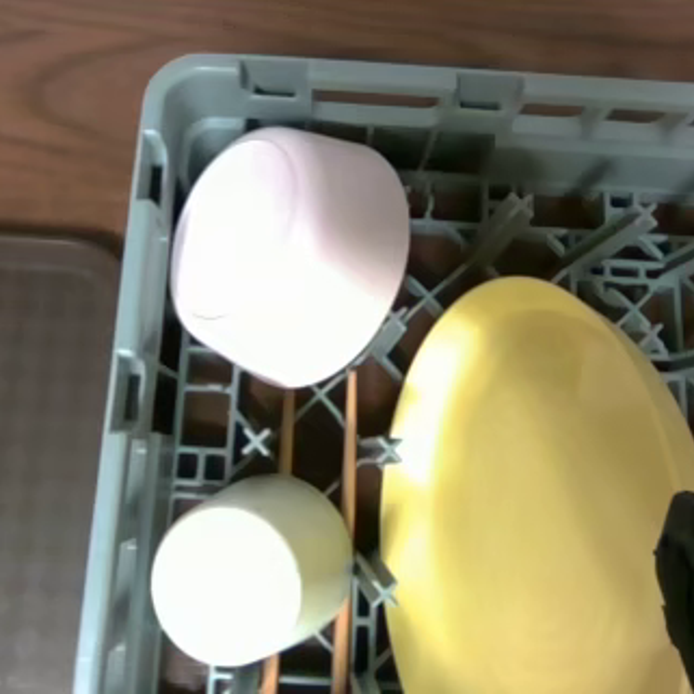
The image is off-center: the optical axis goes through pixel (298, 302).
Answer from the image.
so where's the small white cup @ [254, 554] relative to the camera? x, y, z please, in inches, axes x right, y up, z backward.
=> (-0.6, -3.6, -10.0)
